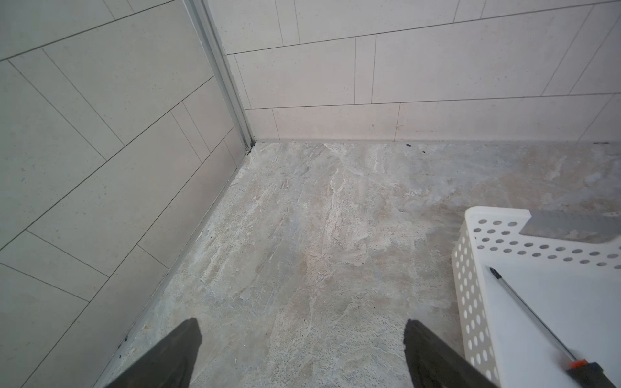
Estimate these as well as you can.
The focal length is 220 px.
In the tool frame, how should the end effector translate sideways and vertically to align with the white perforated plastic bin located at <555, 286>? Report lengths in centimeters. right 30.4 centimeters, down 12.0 centimeters
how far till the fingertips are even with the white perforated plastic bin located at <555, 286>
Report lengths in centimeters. 12.7 centimeters
